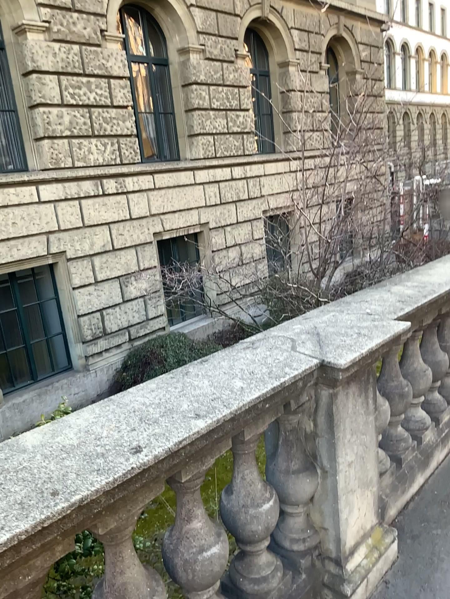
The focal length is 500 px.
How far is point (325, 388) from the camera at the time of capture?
1.70 meters

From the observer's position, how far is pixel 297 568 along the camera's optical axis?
5.89 feet

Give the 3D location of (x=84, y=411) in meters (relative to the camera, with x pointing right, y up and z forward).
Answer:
(-0.36, -0.31, 1.29)

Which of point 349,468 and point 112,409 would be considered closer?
point 112,409

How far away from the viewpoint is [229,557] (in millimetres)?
1658

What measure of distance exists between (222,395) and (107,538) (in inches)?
17.6

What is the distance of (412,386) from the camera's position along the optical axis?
259cm

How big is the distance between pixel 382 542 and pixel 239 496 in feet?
2.85

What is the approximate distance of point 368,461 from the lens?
1972 millimetres

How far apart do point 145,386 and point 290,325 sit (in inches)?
26.1

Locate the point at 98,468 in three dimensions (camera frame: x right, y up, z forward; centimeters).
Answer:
(-26, -36, 101)

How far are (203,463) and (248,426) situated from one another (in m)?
0.19

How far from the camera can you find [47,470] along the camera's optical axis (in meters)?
1.00

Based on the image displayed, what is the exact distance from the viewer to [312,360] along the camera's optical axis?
4.97 feet

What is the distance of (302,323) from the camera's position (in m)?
1.87

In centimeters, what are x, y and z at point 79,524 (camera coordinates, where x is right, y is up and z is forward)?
(-30, -49, 104)

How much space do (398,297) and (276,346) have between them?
84cm

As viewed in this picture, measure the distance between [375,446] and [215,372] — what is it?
3.20 ft

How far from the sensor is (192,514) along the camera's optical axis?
1.43 metres
